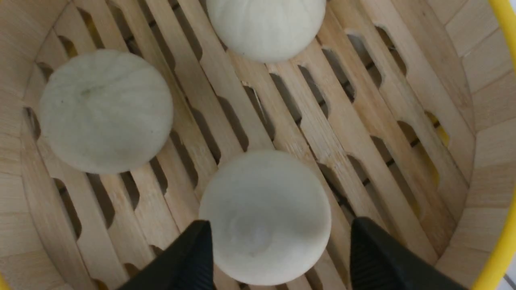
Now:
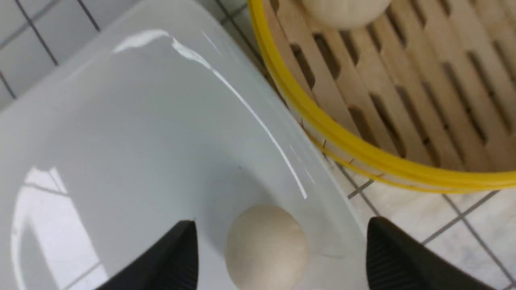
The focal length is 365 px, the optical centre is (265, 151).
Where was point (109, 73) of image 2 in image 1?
out of view
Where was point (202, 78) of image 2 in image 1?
out of view
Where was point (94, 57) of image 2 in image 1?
out of view
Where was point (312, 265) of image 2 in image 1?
out of view
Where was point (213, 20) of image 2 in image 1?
out of view
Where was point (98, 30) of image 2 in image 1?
out of view
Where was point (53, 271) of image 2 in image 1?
out of view
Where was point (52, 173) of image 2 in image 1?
out of view
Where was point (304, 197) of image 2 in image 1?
out of view
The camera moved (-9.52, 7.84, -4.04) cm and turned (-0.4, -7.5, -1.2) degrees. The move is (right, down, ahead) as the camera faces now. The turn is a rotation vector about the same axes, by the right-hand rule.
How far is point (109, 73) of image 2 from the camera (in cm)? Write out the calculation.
Same point in image 1: out of view, so can't triangulate
Estimated depth: about 27.2 cm
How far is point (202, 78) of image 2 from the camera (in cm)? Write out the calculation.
Same point in image 1: out of view, so can't triangulate
Estimated depth: about 26.1 cm
